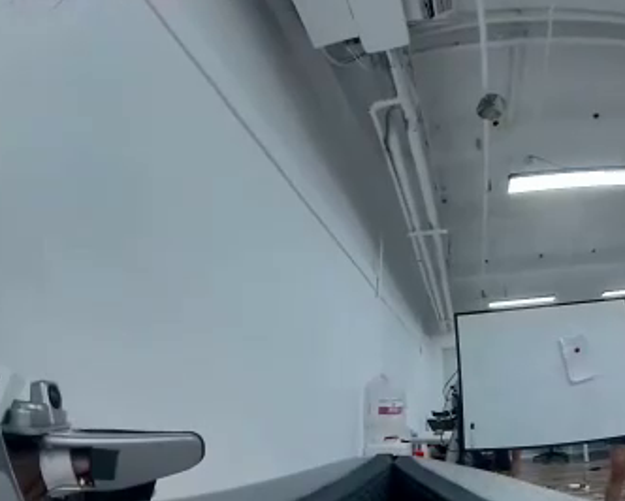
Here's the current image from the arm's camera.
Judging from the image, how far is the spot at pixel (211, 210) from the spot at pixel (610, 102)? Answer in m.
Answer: approx. 3.19 m
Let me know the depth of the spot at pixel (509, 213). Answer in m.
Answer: approx. 3.17 m
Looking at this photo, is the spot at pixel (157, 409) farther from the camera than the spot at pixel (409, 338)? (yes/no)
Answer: no
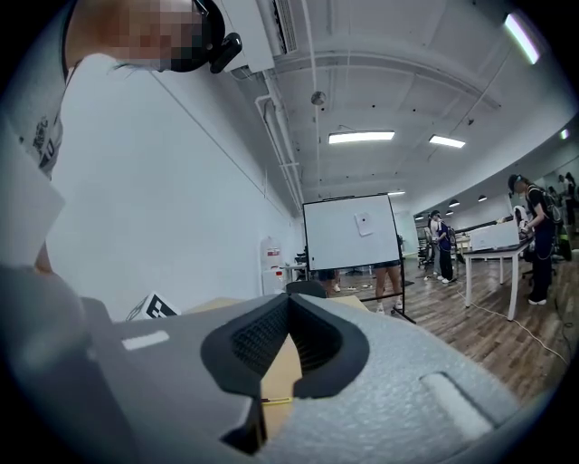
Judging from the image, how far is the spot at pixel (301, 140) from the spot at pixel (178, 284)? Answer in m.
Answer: approx. 3.29 m
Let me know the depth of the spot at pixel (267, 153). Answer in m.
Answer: approx. 2.71 m
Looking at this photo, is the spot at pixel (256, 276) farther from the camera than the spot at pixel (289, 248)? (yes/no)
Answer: no
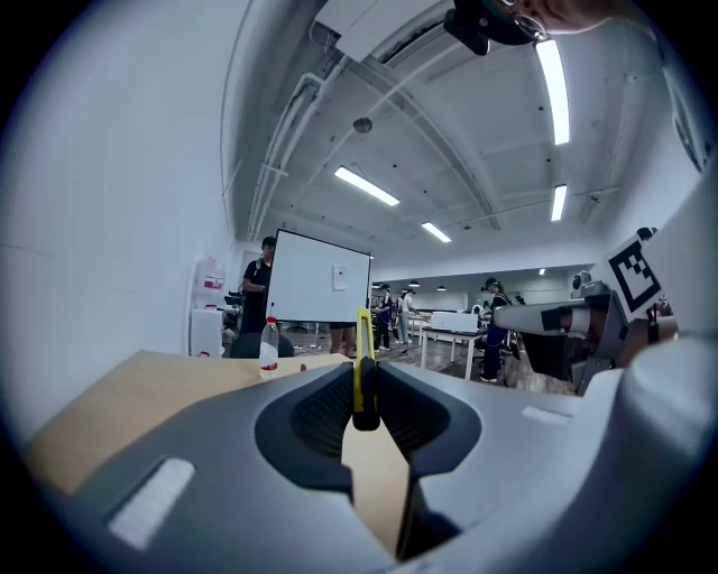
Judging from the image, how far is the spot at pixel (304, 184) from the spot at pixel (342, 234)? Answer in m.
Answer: approx. 2.53 m
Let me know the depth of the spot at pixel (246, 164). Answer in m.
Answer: approx. 2.01 m
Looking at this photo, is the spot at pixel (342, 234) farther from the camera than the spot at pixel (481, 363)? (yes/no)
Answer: yes
